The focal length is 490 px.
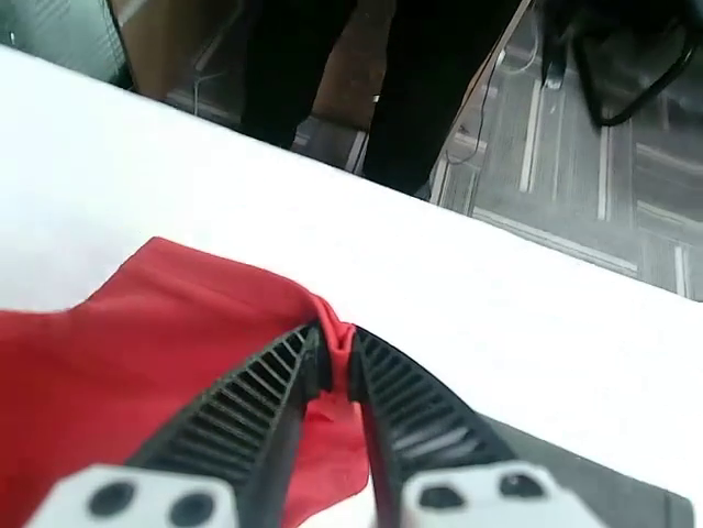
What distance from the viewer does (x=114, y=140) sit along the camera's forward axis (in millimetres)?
373

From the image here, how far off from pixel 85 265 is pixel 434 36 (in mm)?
660

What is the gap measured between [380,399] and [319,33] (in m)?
0.911

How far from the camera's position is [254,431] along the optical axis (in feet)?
0.304

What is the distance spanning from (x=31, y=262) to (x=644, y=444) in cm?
42.6

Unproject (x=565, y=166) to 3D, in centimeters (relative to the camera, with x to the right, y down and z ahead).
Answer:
(59.8, -28.9, 147.0)

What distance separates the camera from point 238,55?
1.476 meters

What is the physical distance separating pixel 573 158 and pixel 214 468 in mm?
1592

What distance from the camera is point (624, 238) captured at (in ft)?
4.550

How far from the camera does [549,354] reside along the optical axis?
359 millimetres

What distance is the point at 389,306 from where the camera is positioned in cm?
35.3

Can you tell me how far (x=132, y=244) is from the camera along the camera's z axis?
33.9 centimetres

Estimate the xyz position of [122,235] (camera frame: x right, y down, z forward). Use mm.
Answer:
(-164, -19, 340)

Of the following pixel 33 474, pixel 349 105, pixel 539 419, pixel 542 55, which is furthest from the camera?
pixel 542 55

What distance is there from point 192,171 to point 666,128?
5.686 feet

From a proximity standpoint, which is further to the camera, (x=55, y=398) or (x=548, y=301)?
(x=548, y=301)

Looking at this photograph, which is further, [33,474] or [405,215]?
[405,215]

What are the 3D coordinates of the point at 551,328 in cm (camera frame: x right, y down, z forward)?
(14.1, 4.8, 37.0)

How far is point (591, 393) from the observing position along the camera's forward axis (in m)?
0.352

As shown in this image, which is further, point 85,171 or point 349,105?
point 349,105

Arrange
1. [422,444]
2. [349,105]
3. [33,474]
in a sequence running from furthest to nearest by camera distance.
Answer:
1. [349,105]
2. [33,474]
3. [422,444]

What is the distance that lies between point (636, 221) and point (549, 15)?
2.744 ft

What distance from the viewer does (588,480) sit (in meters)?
0.313
